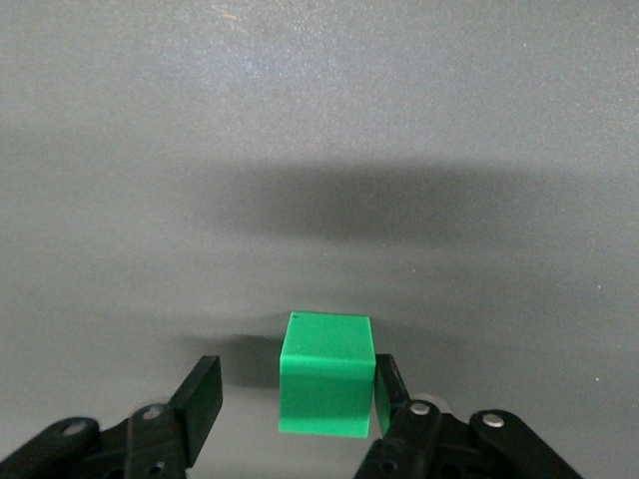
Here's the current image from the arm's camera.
<question>which one is more distant pixel (391, 318) or the green cube seen at (326, 374)
A) pixel (391, 318)
B) the green cube seen at (326, 374)</question>
<answer>A</answer>
<question>From the camera's point of view, is pixel (343, 175) more than 200mm away?
A) Yes
B) No</question>
<answer>B</answer>
<question>how far pixel (514, 105) from the green cube seen at (326, 374)
A) 442mm
B) 118mm
C) 853mm
D) 229mm</question>
<answer>B</answer>
<question>Does the camera see pixel (610, 389) from a shorter distance than pixel (514, 105)?
A) Yes
B) No</question>
<answer>B</answer>
